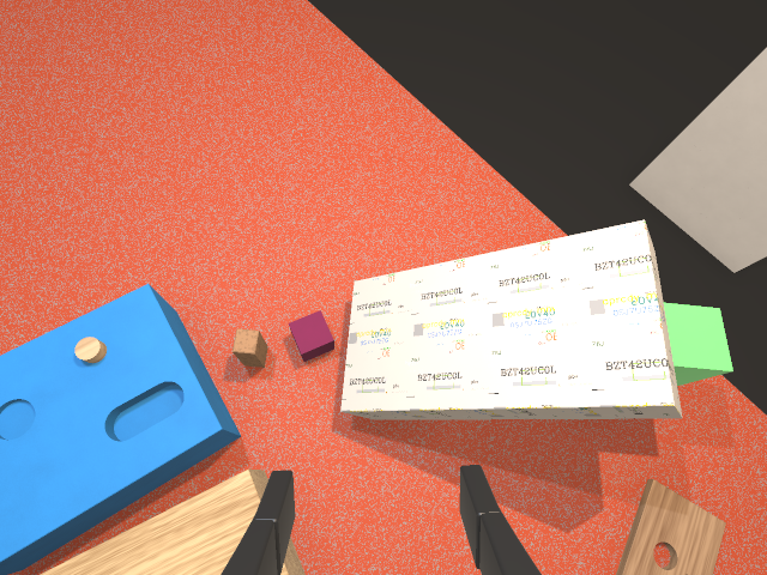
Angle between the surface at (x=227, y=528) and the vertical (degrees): 90
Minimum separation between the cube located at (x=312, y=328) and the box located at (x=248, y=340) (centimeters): 2.4
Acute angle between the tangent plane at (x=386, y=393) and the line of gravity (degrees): 51
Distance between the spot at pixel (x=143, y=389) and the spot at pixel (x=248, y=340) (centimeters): 8.0
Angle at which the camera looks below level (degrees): 68
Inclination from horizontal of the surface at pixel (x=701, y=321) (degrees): 0
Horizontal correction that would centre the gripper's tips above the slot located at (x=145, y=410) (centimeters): 15.9
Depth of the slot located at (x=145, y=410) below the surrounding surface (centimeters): 1.4
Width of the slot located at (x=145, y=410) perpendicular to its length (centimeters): 2.5
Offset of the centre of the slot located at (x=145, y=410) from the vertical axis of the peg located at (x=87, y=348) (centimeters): 5.9
